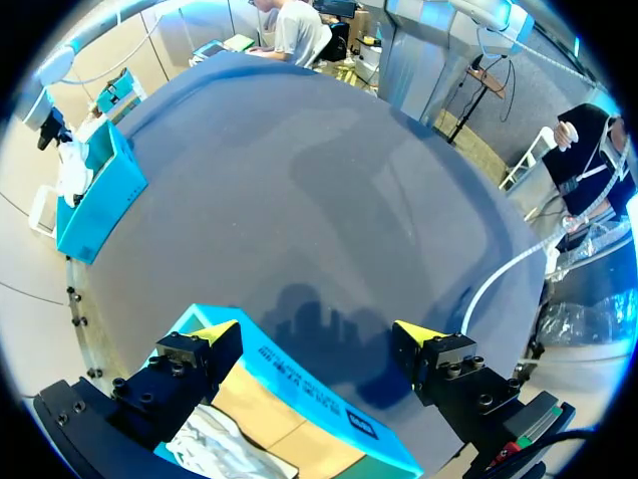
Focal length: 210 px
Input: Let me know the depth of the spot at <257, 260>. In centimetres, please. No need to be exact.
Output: approximately 35 centimetres
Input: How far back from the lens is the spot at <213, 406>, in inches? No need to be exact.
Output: approximately 10 inches
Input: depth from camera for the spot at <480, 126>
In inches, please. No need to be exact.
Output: approximately 61 inches
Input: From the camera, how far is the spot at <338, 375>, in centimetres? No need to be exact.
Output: approximately 29 centimetres
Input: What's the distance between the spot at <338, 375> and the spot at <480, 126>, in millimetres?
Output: approximately 2589 millimetres
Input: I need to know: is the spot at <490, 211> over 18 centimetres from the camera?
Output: yes
